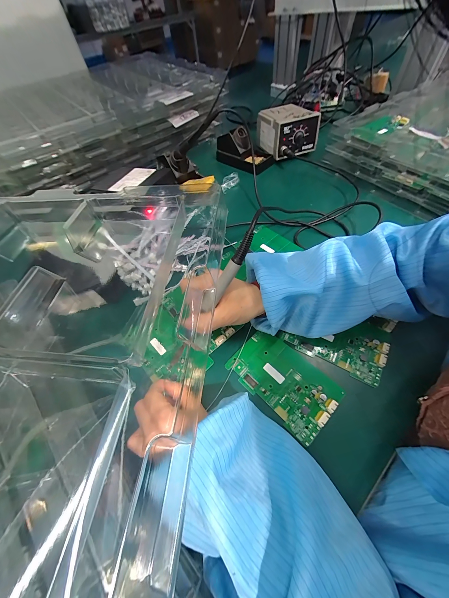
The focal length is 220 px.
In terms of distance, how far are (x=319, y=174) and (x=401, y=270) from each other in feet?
1.457

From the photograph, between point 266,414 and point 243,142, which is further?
point 243,142

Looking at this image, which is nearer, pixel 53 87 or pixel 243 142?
pixel 243 142

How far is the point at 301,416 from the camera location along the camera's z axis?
259mm

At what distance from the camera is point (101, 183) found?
592mm

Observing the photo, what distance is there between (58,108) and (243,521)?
2.806 feet

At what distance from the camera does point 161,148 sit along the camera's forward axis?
64.1 centimetres

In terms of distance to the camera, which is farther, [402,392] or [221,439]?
[402,392]

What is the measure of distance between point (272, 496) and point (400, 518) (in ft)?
0.340

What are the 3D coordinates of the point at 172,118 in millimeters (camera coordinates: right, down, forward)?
(-143, -499, 607)

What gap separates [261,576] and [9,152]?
0.742 metres

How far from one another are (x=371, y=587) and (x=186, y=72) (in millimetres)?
1056

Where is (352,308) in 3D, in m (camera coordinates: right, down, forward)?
(0.155, 0.012, 0.265)

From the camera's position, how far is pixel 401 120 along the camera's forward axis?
494mm

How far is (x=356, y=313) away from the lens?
263 mm

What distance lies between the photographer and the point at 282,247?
0.420 m

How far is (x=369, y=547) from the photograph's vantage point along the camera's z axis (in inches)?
6.69

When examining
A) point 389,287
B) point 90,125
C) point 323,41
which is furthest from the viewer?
point 323,41

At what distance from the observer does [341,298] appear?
277 mm

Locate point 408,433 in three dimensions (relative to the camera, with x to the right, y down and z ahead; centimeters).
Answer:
(20.4, 15.0, 24.4)

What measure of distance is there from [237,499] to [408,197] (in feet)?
1.905

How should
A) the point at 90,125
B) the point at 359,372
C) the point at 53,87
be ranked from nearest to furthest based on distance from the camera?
the point at 359,372 < the point at 90,125 < the point at 53,87

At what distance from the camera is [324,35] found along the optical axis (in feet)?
2.724
